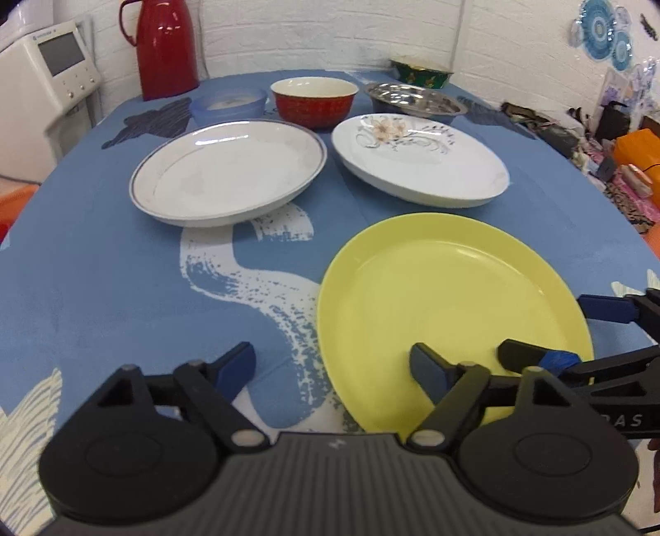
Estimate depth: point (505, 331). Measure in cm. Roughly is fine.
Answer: 18 centimetres
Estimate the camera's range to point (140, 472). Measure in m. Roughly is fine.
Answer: 0.04 metres
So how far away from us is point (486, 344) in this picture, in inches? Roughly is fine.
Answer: 7 inches
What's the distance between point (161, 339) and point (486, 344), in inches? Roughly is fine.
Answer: 8 inches
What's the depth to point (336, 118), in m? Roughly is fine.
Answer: 0.33 metres
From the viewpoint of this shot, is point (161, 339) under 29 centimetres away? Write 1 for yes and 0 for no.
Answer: 1
